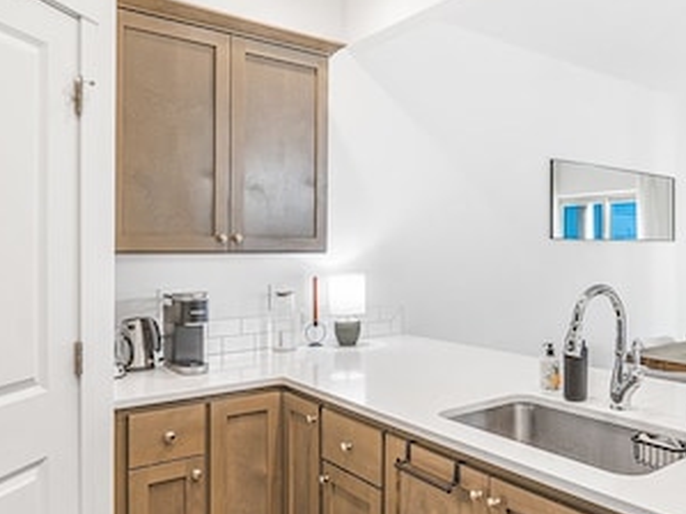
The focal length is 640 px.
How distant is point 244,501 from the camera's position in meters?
2.36

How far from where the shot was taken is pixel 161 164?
8.42 feet

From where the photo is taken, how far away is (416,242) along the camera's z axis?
3.54m

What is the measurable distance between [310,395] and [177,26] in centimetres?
148

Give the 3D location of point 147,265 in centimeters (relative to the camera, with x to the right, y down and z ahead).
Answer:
(-76, 3, 280)

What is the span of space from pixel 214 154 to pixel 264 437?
43.5 inches

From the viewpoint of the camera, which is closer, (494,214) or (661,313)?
(494,214)

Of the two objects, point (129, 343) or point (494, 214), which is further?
point (494, 214)

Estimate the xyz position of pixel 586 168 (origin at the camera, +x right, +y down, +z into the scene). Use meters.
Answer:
(1.74, -0.63, 4.32)

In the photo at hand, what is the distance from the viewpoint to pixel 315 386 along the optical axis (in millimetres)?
2233

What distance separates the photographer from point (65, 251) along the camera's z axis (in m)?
1.89

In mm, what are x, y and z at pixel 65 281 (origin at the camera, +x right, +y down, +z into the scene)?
(-718, 65, 1893)

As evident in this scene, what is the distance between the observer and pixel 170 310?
2.70 metres

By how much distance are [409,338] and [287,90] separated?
4.51 feet

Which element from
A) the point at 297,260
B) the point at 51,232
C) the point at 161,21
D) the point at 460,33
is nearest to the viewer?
the point at 51,232

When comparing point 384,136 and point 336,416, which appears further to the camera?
point 384,136

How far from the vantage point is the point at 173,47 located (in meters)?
2.59

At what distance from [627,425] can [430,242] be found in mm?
2077

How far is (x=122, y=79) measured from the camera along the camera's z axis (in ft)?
8.18

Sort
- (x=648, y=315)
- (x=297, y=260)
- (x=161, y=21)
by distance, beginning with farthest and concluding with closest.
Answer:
(x=648, y=315) > (x=297, y=260) > (x=161, y=21)

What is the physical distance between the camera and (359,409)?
1948 millimetres

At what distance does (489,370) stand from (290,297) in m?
1.05

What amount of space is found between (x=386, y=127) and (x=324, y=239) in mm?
858
